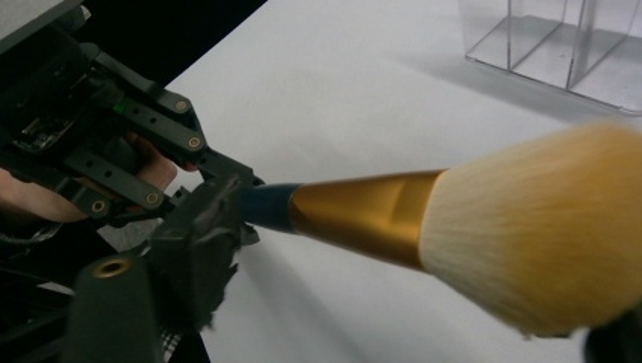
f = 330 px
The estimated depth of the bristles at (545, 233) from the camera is 3.9 centimetres.
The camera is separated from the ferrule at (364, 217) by 7.7 centimetres.
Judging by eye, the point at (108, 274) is 7.0 centimetres from the camera.
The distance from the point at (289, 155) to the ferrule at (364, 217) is 22.6 centimetres.
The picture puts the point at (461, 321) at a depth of 17.3 centimetres.
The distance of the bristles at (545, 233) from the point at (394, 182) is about 3.8 centimetres.
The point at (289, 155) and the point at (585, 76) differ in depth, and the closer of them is the point at (585, 76).
